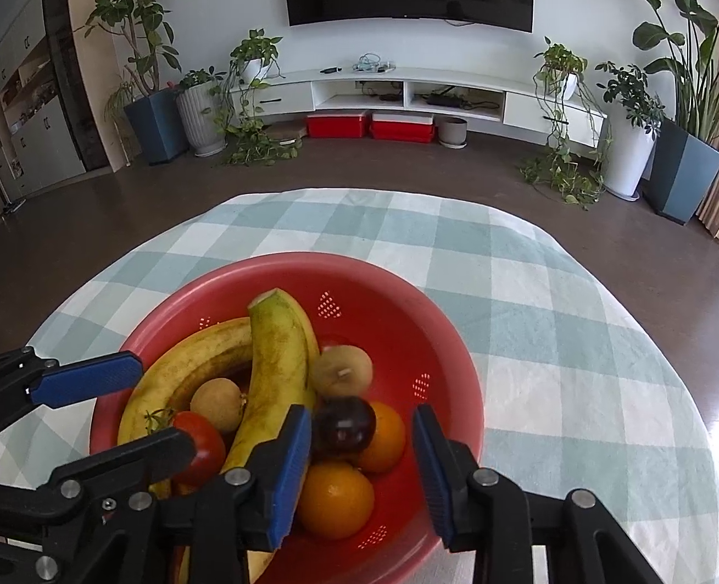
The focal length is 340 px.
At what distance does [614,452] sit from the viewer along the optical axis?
146mm

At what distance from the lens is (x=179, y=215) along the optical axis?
141.3 cm

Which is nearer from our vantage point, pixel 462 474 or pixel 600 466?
pixel 462 474

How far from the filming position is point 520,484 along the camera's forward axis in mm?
144

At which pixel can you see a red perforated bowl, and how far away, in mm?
(430, 327), 159 mm

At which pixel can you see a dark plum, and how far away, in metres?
[345, 426], 0.128 metres

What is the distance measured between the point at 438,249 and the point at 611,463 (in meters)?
0.217

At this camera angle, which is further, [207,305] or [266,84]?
[266,84]

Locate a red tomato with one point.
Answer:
[202,450]

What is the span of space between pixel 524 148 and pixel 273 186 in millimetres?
1424

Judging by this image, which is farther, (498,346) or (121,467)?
(498,346)

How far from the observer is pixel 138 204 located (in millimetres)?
1596

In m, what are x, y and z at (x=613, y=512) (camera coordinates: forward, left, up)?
(0.119, -0.147, -0.120)

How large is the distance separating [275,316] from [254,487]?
0.105m

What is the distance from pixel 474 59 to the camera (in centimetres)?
145.8

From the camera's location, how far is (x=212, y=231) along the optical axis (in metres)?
0.333

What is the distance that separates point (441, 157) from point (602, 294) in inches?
59.94

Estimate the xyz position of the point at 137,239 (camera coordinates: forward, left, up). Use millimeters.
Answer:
(1336, 1048, 278)

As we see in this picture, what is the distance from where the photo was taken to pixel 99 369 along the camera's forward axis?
0.121 metres

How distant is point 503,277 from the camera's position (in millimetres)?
259
